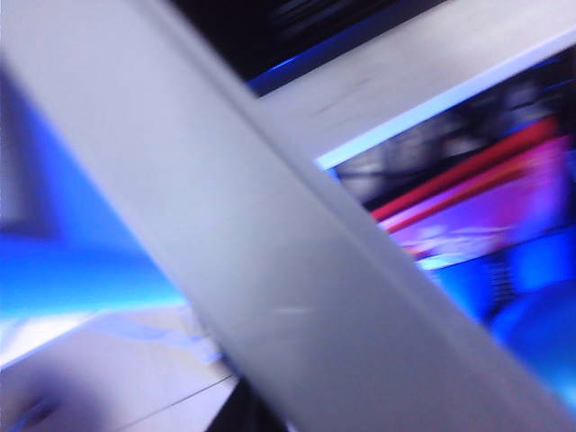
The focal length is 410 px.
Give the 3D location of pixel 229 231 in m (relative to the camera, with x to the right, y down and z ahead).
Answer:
(-0.013, 0.003, 0.078)

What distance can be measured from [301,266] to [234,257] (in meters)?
0.013

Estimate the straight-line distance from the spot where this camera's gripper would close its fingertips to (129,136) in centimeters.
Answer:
6.1

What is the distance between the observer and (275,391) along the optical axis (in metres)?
0.076

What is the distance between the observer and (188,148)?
0.266 ft

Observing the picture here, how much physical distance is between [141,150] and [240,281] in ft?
0.110

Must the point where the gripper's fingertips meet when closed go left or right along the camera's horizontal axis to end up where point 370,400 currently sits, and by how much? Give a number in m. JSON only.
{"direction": "right", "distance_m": 0.022}

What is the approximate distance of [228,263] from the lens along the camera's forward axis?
3.05 inches

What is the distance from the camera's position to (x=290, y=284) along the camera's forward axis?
0.248 feet

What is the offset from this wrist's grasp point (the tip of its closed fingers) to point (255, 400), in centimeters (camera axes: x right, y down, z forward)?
(0.1, -0.1, -1.2)

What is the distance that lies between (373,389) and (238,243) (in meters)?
0.035

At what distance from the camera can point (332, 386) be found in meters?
0.072

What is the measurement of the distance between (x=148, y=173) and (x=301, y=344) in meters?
0.045

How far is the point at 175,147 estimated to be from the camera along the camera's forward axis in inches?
3.22

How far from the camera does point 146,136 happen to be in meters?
0.083

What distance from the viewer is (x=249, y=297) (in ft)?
0.250

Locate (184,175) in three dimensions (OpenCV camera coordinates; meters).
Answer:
(-0.022, -0.008, 0.081)

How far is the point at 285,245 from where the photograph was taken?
0.076 metres

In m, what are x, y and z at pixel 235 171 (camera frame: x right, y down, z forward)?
(-0.012, -0.009, 0.079)
